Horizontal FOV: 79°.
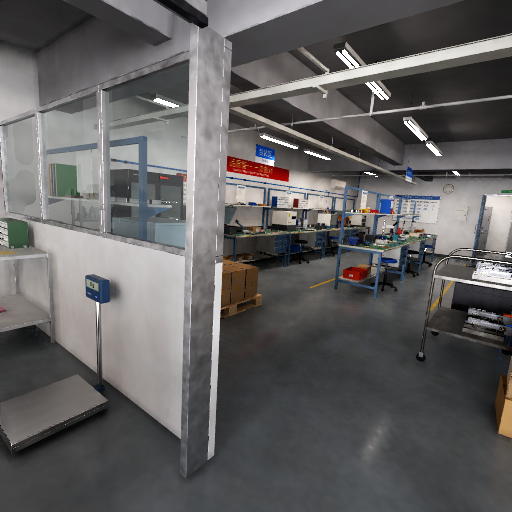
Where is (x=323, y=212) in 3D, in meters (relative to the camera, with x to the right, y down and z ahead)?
(2.065, -1.331, 9.497)

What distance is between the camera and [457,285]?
3972 millimetres

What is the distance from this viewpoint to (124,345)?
7.024 feet

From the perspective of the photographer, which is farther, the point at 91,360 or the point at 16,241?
the point at 16,241

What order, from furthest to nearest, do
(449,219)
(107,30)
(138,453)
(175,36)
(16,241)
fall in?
1. (449,219)
2. (16,241)
3. (107,30)
4. (175,36)
5. (138,453)

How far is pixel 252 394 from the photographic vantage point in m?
2.31

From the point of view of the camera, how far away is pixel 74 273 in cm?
253.5

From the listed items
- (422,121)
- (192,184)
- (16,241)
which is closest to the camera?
(192,184)

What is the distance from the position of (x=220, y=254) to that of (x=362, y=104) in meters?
4.22

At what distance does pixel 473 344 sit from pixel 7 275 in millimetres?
5407

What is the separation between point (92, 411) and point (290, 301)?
121.35 inches

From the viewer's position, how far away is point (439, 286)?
6.16 metres

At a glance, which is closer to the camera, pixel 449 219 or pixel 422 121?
pixel 422 121

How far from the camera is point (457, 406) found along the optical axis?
231.7cm

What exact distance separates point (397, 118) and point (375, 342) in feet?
12.79

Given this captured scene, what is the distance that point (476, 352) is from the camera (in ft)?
10.70

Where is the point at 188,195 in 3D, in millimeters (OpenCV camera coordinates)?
(-297, -266, 1364)

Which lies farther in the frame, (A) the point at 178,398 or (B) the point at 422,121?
(B) the point at 422,121

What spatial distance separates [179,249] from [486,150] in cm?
714.3

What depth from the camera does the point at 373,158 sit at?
7615 millimetres

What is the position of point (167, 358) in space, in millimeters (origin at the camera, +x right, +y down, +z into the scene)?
(-524, 607, 1840)

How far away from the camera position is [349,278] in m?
5.42

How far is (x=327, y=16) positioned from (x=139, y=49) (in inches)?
59.77
